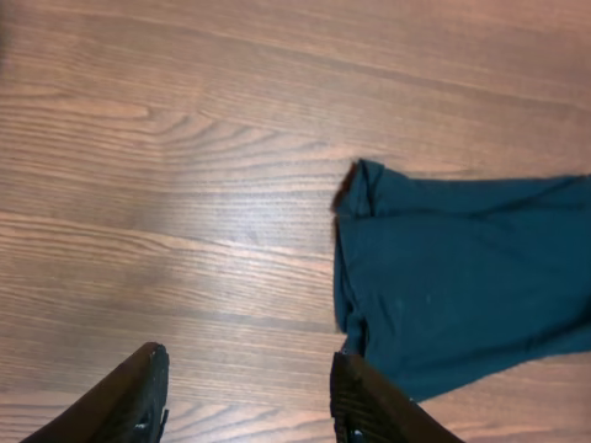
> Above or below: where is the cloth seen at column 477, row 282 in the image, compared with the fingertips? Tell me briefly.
In the image, the cloth seen at column 477, row 282 is above the fingertips.
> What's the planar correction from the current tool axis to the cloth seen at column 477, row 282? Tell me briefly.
Move 0.248 m to the right and 0.181 m down.
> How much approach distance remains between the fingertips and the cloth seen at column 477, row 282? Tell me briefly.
0.295 m or so.
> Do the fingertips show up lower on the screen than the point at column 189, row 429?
No.
